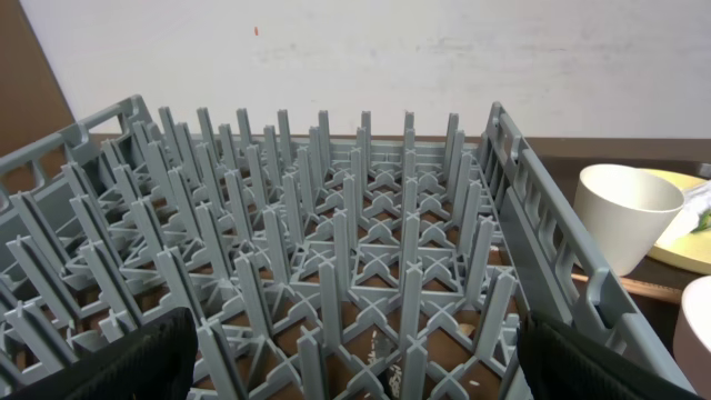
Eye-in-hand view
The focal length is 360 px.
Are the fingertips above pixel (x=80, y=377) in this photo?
Yes.
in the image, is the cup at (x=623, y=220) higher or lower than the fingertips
In the image, the cup at (x=623, y=220) appears higher than the fingertips.
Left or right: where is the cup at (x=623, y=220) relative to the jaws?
That's right.
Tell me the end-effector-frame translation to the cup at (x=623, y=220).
Move the gripper 21.0 centimeters right, 6.6 centimeters down and 17.6 centimeters forward.
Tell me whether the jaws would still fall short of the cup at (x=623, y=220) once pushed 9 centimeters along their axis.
Yes
